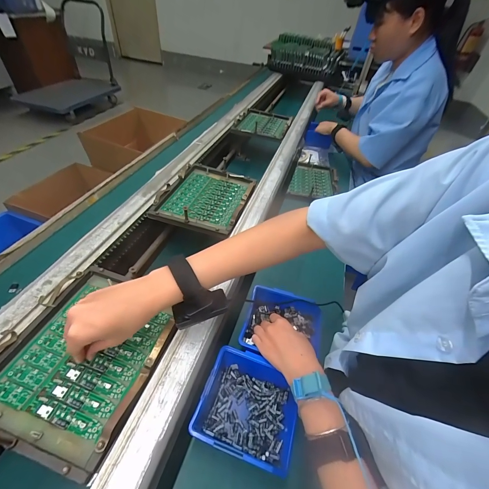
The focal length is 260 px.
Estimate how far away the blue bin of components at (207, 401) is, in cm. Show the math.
Endpoints: (202, 392), (295, 430)
Actual size ≈ 14.5 cm
Size in the image = √((295 − 202)² + (430 − 392)²) = 100 px
Depth = focal length × actual size / size in the image = 260 × 14.5 / 100 = 37.7 cm
